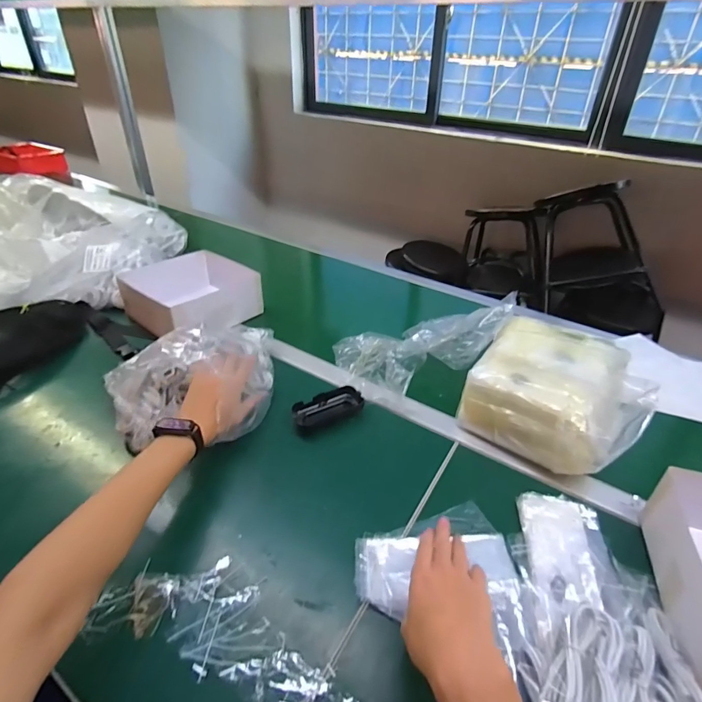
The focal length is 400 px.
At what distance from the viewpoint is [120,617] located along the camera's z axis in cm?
44.9

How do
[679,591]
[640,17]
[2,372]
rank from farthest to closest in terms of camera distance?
1. [640,17]
2. [2,372]
3. [679,591]

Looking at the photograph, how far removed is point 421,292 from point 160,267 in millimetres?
1489

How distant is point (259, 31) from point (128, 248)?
1.590m

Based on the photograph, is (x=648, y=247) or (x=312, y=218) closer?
(x=648, y=247)

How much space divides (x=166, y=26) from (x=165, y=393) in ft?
5.636

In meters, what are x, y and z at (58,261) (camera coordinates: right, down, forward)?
(-0.610, -0.196, 0.890)

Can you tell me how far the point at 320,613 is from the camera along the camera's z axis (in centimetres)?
44.0

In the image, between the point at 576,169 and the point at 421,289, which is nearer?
the point at 576,169

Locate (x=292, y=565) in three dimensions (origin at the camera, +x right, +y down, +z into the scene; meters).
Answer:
(-0.085, 0.322, 0.659)

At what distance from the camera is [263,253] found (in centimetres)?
269.2

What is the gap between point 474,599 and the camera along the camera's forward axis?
1.181 feet

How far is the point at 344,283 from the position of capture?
280.2 cm

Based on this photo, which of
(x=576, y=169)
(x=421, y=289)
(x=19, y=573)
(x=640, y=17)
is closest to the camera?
(x=19, y=573)

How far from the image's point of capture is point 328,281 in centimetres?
281.8

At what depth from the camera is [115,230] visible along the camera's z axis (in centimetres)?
111.7

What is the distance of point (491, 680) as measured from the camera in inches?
11.71

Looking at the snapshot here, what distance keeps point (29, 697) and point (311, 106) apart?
229.6cm

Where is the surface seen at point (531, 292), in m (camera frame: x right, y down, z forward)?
(0.698, -0.228, 1.467)

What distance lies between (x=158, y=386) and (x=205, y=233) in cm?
198.0

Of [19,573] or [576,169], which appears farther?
[576,169]

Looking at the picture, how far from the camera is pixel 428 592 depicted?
37.3cm

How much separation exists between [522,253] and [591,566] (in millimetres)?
1258
